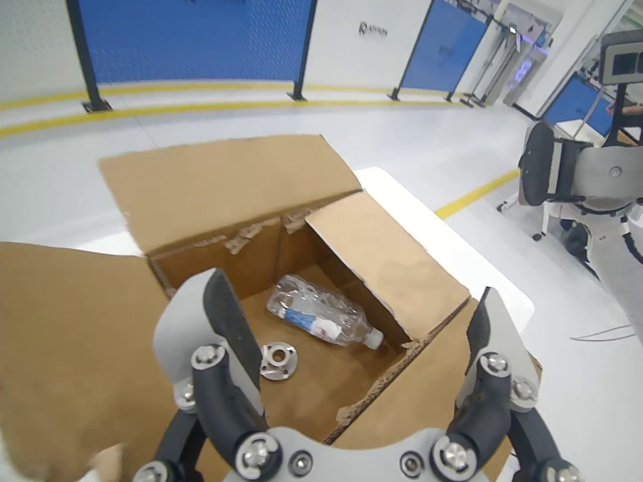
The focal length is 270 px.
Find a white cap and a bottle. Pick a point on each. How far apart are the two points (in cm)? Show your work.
White cap: pixel (373, 339), depth ≈ 40.4 cm
Bottle: pixel (324, 313), depth ≈ 40.4 cm
Difference across the image ≈ 8.5 cm
Depth difference = 40.4 - 40.4 = 0.0 cm
Total distance = √(difference across the image² + depth difference²) = √(8.5² + 0.0²) = 8.5 cm
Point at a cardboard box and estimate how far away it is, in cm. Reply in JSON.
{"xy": [264, 209], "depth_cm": 32.1}
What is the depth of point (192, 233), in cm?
27.0
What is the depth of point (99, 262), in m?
0.200
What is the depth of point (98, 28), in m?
1.250
